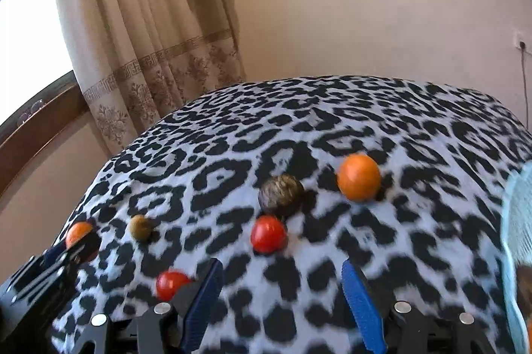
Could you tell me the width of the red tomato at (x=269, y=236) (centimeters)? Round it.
3cm
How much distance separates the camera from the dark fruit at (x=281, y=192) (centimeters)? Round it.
19cm
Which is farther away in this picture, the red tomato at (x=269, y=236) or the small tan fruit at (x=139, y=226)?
the small tan fruit
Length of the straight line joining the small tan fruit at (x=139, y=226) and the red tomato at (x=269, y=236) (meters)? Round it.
0.14m
